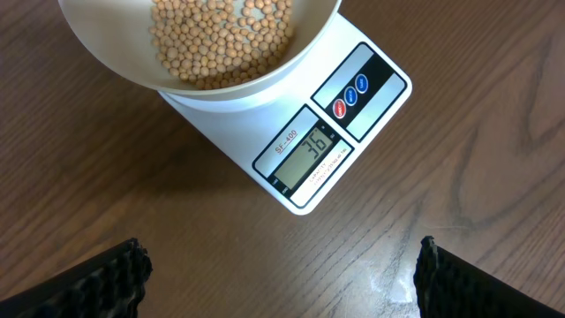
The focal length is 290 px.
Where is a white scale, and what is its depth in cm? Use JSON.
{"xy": [295, 140], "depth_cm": 23.7}
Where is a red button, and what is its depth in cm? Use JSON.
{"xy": [338, 104], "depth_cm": 24.2}
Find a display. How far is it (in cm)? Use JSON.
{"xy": [314, 146], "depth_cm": 23.8}
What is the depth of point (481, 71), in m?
0.264
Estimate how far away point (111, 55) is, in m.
0.167
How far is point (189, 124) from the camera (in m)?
0.256
